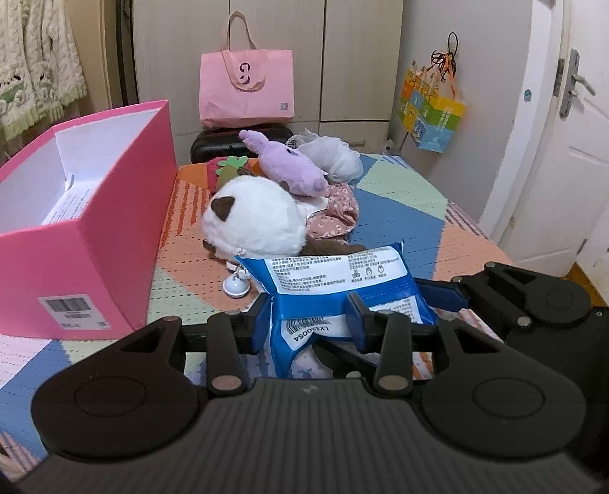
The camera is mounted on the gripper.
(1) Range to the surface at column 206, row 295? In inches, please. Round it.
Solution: 9
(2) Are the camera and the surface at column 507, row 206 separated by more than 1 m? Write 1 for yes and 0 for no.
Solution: 0
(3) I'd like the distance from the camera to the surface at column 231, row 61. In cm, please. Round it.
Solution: 80
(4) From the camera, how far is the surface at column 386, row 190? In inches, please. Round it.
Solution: 15
